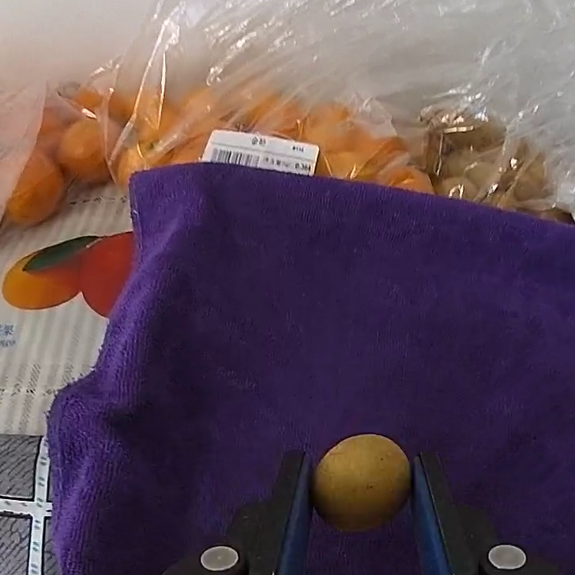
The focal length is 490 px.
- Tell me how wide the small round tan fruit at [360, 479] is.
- 2.3 centimeters
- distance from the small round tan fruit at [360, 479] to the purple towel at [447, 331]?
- 10.9 centimeters
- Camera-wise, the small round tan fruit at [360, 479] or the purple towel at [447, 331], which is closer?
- The small round tan fruit
